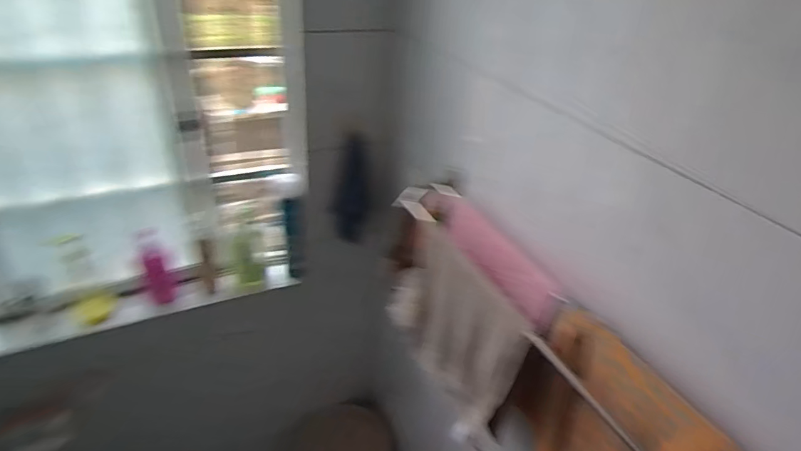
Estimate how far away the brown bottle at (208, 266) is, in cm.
144.2
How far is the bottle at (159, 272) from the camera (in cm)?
138.3
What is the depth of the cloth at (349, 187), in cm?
137.4
